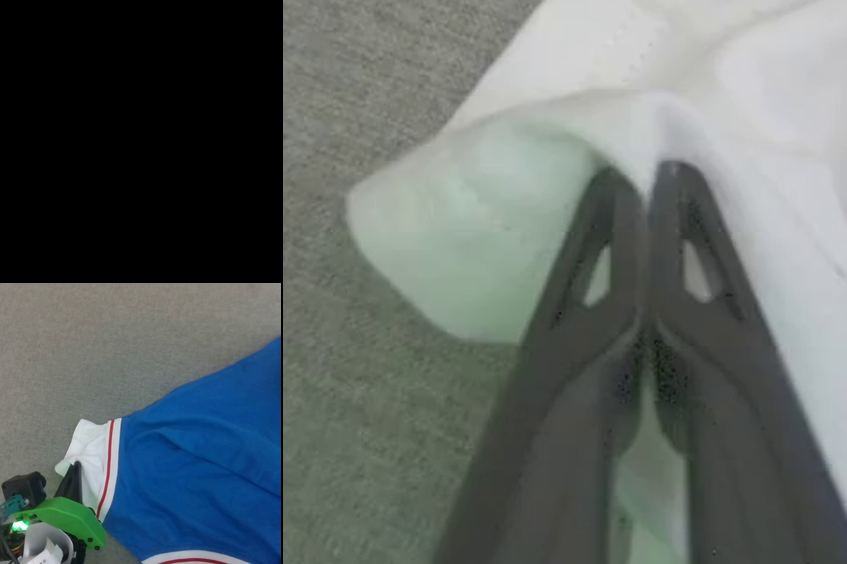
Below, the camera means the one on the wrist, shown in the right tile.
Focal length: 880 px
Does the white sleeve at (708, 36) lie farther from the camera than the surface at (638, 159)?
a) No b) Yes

b

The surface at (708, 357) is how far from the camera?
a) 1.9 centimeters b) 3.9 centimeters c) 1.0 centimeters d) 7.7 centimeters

d

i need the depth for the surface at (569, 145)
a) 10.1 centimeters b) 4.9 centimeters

a

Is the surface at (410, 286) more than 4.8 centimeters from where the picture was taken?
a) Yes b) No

a

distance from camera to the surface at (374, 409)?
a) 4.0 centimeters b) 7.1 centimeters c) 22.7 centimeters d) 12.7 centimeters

d

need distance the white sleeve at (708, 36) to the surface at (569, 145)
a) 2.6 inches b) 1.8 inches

b

